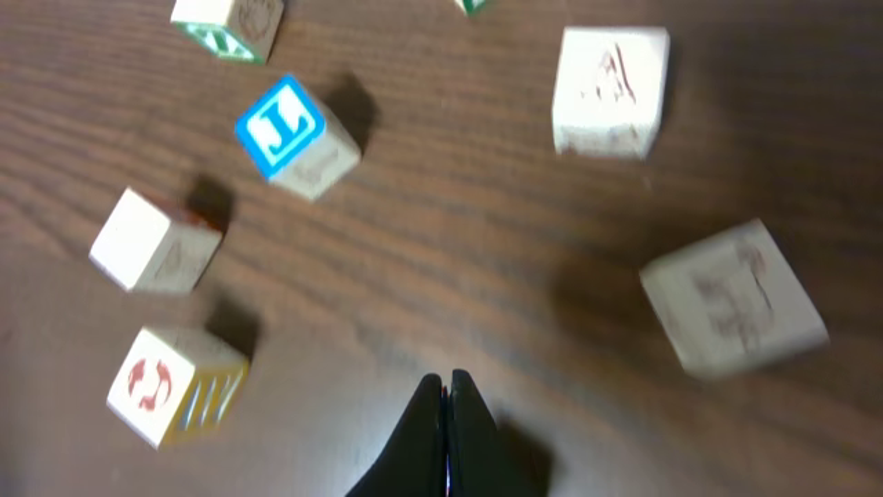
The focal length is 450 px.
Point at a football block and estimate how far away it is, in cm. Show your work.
Pixel: (175, 387)
Opposite edges: (124, 359), (226, 414)
Size in pixels = sqrt((226 - 124)^2 + (414 - 359)^2) = 116 px
True size ≈ 4.3 cm
Distance from the camera = focal length * true size / size in pixels = 450 * 4.3 / 116 = 16.7 cm
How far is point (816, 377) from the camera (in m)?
0.131
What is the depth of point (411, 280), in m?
0.172
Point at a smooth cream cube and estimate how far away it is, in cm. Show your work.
Pixel: (614, 57)
Opposite edges: (556, 85), (663, 95)
Size in pixels = sqrt((663 - 556)^2 + (95 - 85)^2) = 107 px
True size ≈ 3.1 cm
Distance from the camera = focal length * true size / size in pixels = 450 * 3.1 / 107 = 13.0 cm
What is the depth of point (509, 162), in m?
0.169
